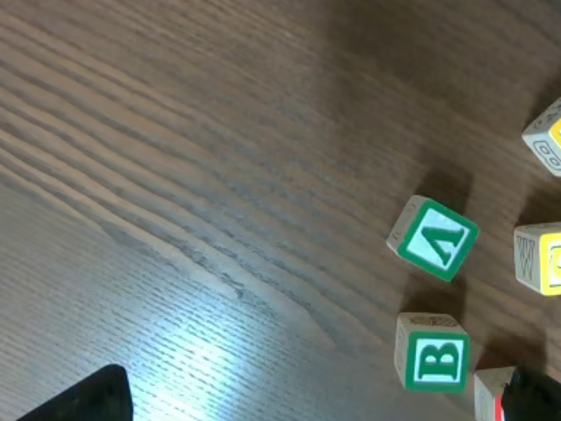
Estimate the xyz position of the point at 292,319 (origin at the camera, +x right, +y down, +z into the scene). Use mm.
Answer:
(7, 59, 257)

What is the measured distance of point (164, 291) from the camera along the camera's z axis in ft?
0.855

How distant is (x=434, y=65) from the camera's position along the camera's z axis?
24.0cm

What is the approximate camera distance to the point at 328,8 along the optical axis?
0.242 m

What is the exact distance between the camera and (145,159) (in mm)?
255

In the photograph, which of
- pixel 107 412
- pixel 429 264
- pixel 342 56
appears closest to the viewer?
pixel 107 412

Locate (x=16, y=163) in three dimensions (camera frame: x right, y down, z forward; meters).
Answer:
(-0.138, -0.024, 0.260)

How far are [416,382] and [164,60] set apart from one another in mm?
204

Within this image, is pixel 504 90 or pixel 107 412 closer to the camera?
pixel 107 412

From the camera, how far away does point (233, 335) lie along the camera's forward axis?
0.854 ft

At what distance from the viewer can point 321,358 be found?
10.16 inches

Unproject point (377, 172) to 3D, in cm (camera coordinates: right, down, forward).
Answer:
(5.1, -2.0, 24.7)

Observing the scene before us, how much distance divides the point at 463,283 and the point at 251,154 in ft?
0.435

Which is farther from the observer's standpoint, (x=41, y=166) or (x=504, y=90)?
(x=41, y=166)

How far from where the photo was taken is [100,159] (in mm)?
257

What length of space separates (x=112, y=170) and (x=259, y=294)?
0.101 metres

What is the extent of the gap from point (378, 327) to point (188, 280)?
0.106 metres

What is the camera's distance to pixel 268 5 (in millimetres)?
244

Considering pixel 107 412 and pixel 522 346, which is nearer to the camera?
pixel 107 412

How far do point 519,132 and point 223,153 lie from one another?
0.507ft

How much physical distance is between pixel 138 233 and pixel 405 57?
0.167m

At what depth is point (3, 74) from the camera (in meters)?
0.256

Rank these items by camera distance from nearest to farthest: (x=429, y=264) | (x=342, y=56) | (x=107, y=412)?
(x=107, y=412) < (x=429, y=264) < (x=342, y=56)
